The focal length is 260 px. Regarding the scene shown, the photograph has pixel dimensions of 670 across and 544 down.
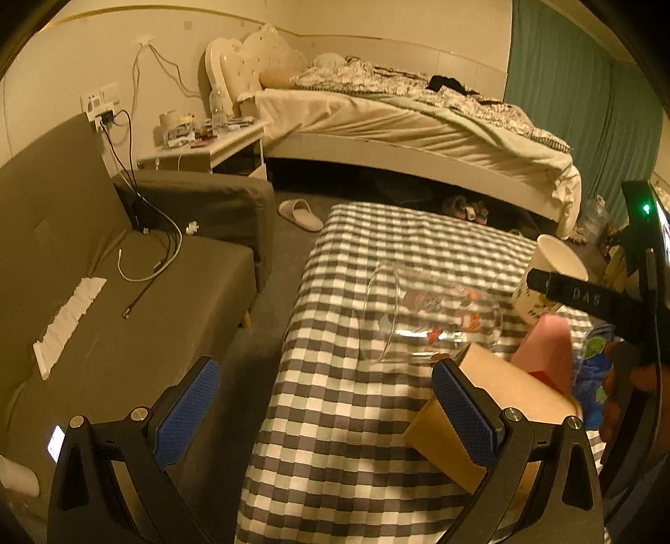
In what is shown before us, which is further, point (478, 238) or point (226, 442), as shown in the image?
point (226, 442)

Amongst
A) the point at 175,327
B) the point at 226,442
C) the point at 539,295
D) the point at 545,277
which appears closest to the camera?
the point at 545,277

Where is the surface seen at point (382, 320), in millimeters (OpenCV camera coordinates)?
(48, 28, 213)

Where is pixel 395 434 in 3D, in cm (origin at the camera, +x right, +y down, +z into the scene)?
(4.7, 9.9, 14.9)

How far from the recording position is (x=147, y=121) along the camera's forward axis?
2.254ft

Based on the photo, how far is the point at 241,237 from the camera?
612 millimetres

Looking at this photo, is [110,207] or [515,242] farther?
[110,207]

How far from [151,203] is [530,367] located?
85.7 centimetres

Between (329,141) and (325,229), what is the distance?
39.16 inches

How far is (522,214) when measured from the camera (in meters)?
1.370

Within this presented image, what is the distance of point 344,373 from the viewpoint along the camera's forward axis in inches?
7.08

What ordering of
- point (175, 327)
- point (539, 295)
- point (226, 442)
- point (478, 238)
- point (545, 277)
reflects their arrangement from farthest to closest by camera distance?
point (226, 442), point (175, 327), point (478, 238), point (539, 295), point (545, 277)

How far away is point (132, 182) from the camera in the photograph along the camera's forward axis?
1.833 feet

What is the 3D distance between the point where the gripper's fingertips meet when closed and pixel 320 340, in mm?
67

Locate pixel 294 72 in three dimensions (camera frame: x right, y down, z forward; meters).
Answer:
(-0.181, -1.267, 1.119)

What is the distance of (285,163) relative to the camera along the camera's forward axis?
1.448 meters

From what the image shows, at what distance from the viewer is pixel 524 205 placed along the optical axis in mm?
1027

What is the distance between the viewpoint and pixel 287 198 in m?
1.327

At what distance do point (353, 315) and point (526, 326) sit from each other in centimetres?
19.5

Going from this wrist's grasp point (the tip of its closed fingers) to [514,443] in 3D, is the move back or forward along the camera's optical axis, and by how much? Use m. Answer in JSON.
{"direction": "back", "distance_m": 0.082}

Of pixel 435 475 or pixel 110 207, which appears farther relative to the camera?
pixel 110 207

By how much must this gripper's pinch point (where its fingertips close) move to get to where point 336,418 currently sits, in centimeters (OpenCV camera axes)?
(0.8, 5.3, 2.6)

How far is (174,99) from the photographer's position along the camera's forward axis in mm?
773

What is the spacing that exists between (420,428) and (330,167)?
159.2 cm

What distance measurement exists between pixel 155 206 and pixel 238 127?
1.655 ft

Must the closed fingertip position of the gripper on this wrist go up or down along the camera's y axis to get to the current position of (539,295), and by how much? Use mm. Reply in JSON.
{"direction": "up", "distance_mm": 26}

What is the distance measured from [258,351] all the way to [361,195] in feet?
3.455
